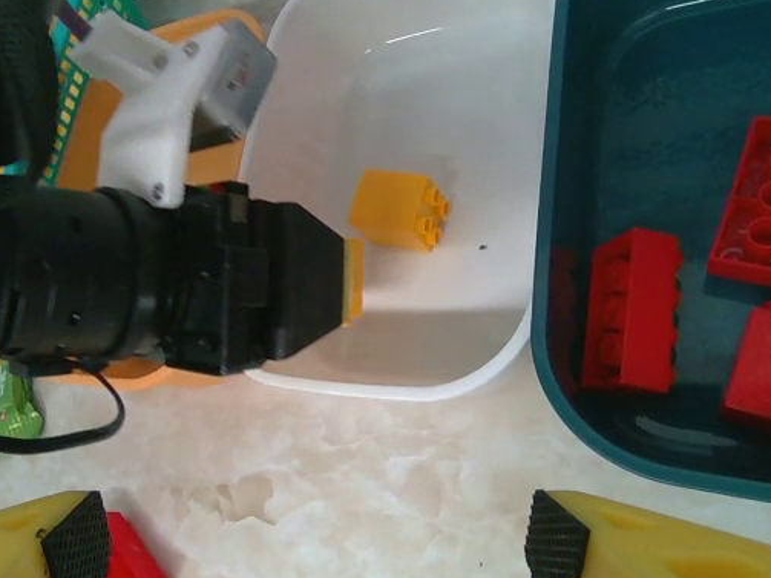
Listing them left to right as the camera sees them, which should I name first, the red lego @ x=633, y=298 or the green snack packet @ x=11, y=416?
the green snack packet
If you set aside whichever of the red lego @ x=633, y=298 and the green snack packet @ x=11, y=416 is farther from the camera, is the green snack packet @ x=11, y=416 what remains?
no
Where, right or left, would the green snack packet @ x=11, y=416 be in a left-right mirrored copy of the picture?
right
